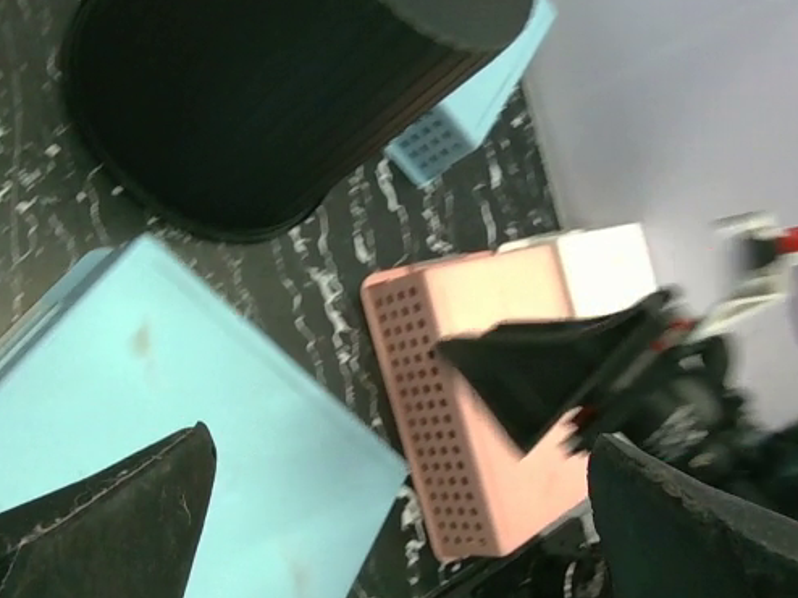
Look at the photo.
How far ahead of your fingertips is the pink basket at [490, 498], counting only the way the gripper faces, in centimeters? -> About 18.5 cm.
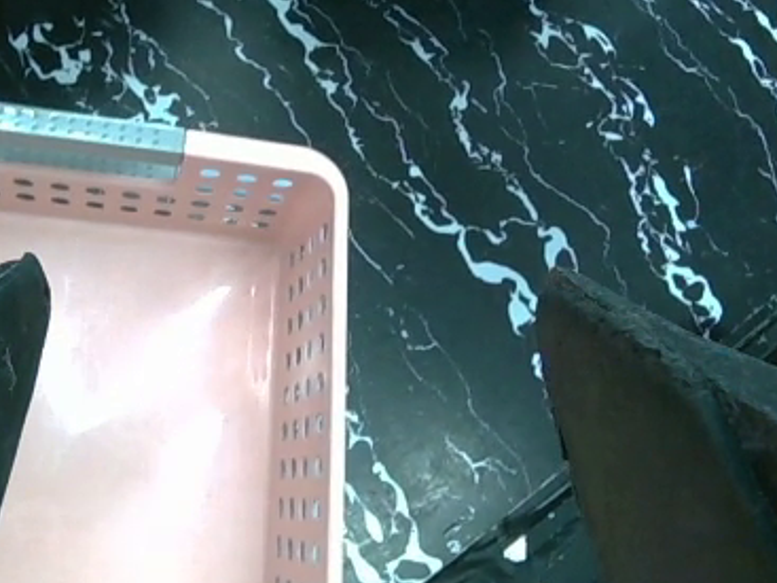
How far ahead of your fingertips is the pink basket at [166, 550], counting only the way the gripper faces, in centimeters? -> About 2.4 cm.
